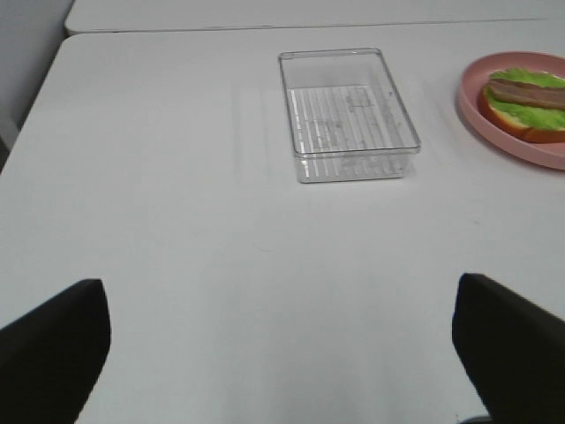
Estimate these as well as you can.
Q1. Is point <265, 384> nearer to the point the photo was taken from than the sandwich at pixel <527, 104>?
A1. yep

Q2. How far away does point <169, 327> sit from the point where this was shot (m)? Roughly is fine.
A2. 0.37 m

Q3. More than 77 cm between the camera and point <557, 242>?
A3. nope

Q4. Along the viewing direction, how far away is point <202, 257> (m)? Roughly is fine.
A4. 0.42 m

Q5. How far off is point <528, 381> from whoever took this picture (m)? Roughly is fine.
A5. 0.09 m

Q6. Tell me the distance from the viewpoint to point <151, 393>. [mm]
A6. 337 mm

